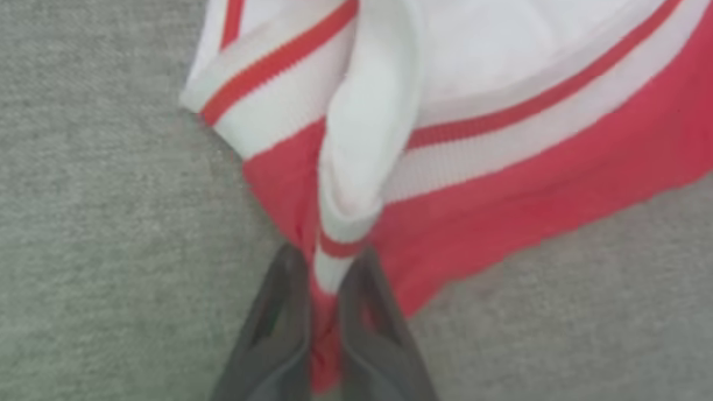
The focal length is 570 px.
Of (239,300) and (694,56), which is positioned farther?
(694,56)

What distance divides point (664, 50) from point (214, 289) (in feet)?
0.34

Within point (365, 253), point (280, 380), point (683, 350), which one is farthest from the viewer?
point (683, 350)

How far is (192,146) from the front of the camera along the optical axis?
0.10 metres

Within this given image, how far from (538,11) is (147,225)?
0.09 meters

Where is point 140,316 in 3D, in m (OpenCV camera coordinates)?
(-0.037, 0.020, 0.097)

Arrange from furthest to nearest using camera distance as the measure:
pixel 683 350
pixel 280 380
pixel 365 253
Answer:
pixel 683 350, pixel 365 253, pixel 280 380

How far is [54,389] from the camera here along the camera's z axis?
0.09m

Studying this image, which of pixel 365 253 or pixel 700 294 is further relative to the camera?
pixel 700 294

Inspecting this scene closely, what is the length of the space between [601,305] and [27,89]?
11.6cm

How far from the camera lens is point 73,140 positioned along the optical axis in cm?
10.2

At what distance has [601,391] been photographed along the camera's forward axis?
0.11 metres

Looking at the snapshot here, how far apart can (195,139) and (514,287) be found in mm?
67

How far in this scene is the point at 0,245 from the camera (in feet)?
0.31

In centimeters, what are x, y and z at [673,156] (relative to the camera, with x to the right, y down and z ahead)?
(6.8, -1.0, 12.1)

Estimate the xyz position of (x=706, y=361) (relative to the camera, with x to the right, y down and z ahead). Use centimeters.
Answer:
(7.2, 3.3, 11.5)

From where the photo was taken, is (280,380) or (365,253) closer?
(280,380)

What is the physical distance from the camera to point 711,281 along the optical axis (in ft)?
0.39

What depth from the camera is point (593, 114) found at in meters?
0.11

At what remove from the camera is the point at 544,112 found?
0.369ft

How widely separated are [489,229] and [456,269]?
0.035 ft

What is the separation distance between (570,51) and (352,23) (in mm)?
44

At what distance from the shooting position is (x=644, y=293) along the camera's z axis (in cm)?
11.5
